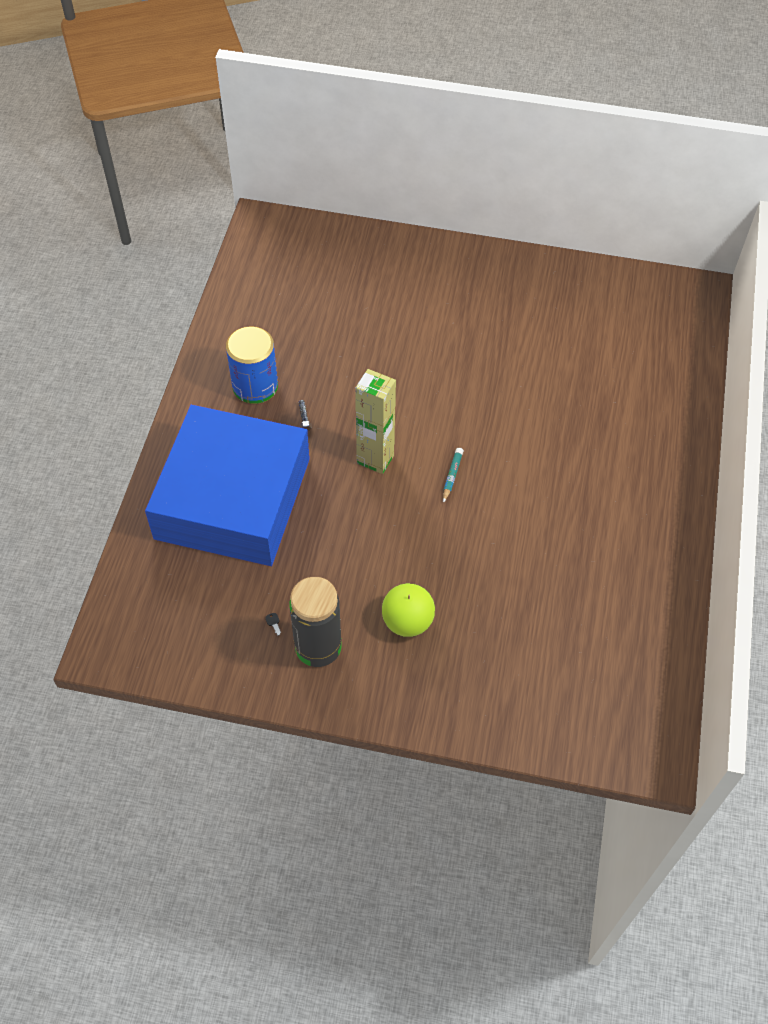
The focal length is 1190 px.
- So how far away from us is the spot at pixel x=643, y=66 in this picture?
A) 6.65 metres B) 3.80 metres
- B
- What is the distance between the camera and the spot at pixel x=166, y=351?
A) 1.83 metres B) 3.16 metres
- B
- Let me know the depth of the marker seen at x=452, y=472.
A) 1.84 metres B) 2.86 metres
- A
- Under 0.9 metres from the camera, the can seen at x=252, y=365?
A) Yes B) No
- B
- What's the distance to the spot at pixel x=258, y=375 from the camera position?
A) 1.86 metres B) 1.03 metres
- A
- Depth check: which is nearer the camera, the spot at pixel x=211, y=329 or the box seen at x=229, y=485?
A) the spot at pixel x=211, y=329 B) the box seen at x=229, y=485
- B
